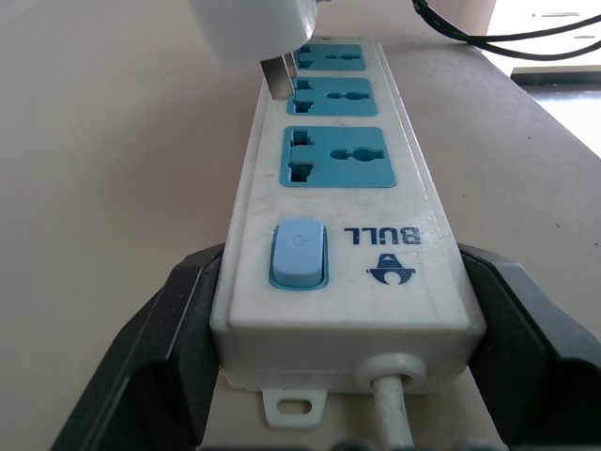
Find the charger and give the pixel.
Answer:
(249,29)

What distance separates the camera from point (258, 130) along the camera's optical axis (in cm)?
13.0

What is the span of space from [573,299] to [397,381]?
0.075m

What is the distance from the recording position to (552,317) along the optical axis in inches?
2.52

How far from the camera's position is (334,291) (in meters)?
0.079

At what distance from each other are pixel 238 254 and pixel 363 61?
130 millimetres

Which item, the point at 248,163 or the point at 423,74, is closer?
the point at 248,163

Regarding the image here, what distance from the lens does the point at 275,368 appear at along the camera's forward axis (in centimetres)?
8.4

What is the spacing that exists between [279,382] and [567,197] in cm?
14.2

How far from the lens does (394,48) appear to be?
285 mm

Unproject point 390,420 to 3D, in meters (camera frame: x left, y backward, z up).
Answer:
(-0.019, -0.077, -0.040)

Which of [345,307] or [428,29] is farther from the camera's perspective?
[428,29]

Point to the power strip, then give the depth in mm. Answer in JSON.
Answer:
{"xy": [344, 236], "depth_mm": 91}

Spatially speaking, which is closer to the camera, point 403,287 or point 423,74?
point 403,287

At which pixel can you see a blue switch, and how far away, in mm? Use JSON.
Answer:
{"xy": [298, 255], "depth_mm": 82}

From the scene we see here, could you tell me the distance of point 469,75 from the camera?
9.72 inches

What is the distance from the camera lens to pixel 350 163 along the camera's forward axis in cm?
11.3

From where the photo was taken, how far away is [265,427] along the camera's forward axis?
0.091 metres

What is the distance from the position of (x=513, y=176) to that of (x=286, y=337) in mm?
140

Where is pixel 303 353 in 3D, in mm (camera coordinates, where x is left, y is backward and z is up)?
(-1, -79, -27)
